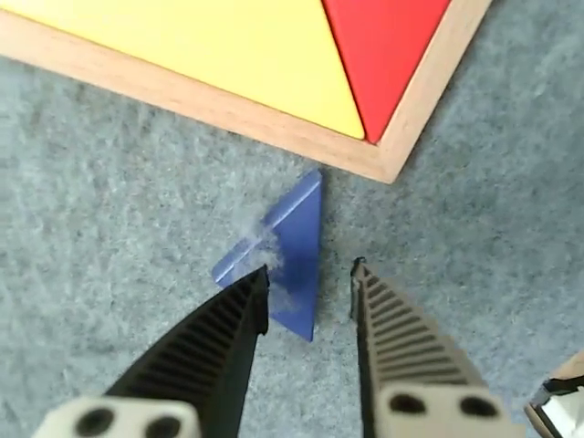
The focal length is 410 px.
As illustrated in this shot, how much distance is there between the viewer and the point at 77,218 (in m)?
0.122

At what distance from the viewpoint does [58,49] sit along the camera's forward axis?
9.2 cm

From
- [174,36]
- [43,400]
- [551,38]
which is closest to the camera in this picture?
[174,36]

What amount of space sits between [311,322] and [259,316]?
0.032 metres

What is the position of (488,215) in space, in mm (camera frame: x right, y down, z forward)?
(69, -1, 146)

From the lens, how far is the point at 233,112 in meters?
0.105

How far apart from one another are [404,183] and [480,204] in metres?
0.030

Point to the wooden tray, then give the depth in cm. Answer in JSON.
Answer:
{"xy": [228, 111], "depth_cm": 10.5}

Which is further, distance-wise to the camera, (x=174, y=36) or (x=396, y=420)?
(x=174, y=36)

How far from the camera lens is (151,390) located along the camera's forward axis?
81mm

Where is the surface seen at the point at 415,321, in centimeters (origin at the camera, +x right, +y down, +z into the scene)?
(3.0, 2.5, 9.9)

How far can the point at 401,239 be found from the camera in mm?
145

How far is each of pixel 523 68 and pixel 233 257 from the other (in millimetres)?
104

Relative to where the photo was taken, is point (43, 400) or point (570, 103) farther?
point (43, 400)

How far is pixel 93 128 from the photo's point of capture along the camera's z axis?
4.34 inches

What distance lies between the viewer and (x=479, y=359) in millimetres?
186

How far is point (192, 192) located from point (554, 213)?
0.128m

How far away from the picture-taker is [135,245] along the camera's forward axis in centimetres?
13.0

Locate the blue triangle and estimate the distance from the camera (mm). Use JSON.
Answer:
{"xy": [294, 228], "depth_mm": 127}
